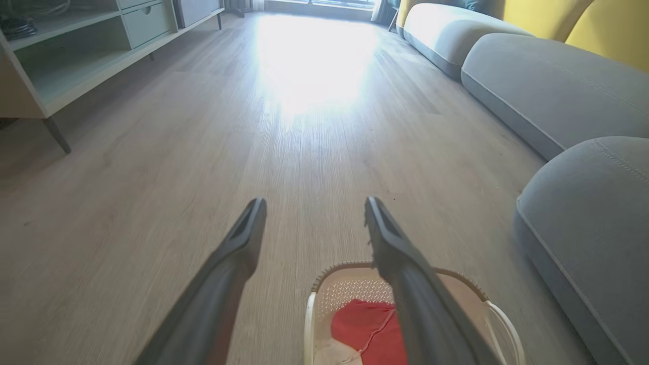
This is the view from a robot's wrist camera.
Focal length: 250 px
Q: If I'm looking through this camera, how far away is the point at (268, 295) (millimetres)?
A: ~519 millimetres
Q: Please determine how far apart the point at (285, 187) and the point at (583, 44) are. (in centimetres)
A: ~179.2 centimetres
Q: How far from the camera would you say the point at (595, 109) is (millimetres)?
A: ~776 millimetres
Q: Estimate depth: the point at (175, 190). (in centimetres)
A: ~72.2 centimetres
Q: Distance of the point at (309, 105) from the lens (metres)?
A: ~1.202 metres
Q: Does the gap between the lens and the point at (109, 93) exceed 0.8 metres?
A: yep
